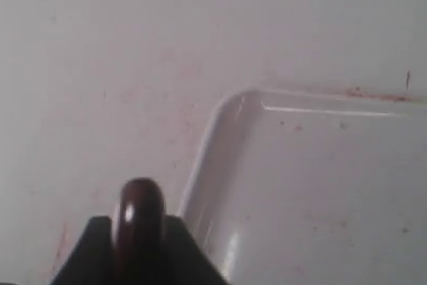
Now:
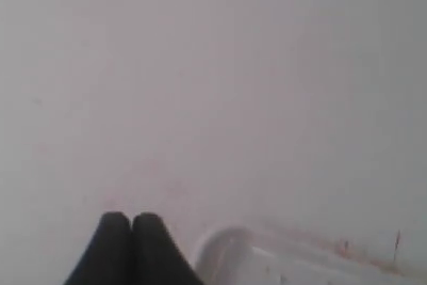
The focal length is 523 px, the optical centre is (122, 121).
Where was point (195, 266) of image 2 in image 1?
[213, 130]
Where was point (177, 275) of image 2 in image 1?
on the gripper
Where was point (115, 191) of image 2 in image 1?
[132, 79]
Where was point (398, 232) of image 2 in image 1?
[408, 67]
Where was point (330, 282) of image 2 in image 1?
[343, 122]
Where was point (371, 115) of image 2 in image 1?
out of view
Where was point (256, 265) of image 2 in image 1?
[270, 120]
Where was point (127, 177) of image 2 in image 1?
[142, 65]
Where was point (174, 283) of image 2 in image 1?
on the gripper
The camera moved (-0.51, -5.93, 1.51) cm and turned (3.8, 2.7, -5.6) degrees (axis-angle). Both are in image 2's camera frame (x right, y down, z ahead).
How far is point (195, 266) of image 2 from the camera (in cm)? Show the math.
Match in image 1: (213, 130)
Lens distortion: small
With the camera's turn undone = (213, 130) rotated by (-3.8, -2.7, 5.6) degrees = (185, 172)
Shift in y = 172 − 266 = -94 px
Pixels from centre = 172 − 121 = 51 px
Depth = (focal length × move down − pixels from centre × move ahead) / shift = (523 × (-5.93) − 51 × 1.51) / (-94) = (-3101.39 − 77.01) / (-94) = -3178.4 / (-94) = 33.8 cm
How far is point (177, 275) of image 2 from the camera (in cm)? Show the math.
Match in image 1: it moves with the camera, so can't triangulate
Depth ≈ 8.8 cm
